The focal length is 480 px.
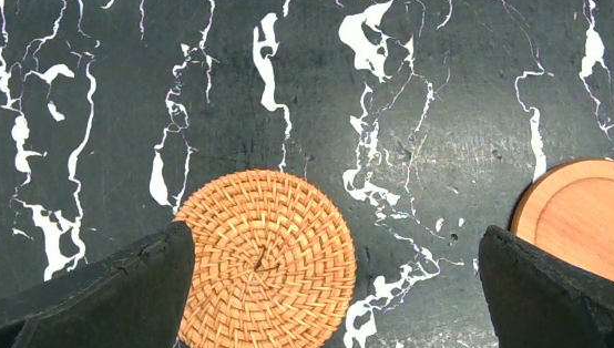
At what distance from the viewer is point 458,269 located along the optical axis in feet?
0.794

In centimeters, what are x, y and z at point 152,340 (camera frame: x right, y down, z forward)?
(-3.8, 4.1, 12.0)

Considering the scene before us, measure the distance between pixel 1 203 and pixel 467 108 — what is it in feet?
0.798

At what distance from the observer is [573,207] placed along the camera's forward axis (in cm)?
23.6

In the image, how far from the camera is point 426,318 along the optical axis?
0.788 ft

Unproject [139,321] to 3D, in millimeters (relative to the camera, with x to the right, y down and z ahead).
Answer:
(-38, 34, 112)

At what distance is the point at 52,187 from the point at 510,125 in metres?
0.239

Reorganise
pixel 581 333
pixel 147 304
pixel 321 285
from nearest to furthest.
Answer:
pixel 581 333 < pixel 147 304 < pixel 321 285

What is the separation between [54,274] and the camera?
24.7 cm

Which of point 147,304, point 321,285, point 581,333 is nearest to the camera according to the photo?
point 581,333

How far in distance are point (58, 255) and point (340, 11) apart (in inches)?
7.52

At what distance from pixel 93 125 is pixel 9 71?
0.171ft

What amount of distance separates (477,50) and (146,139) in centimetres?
18.0

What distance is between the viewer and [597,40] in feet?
0.822

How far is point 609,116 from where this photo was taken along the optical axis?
0.247 m

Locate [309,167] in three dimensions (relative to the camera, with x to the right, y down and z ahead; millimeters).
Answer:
(2, -3, 248)

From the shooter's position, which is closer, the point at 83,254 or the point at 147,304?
the point at 147,304

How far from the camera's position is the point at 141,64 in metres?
0.255

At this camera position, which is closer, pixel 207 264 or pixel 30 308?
pixel 30 308

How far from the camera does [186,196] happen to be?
24.8 cm

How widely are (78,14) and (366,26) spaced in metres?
0.151

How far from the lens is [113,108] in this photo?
253 millimetres

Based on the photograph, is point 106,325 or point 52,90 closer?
point 106,325
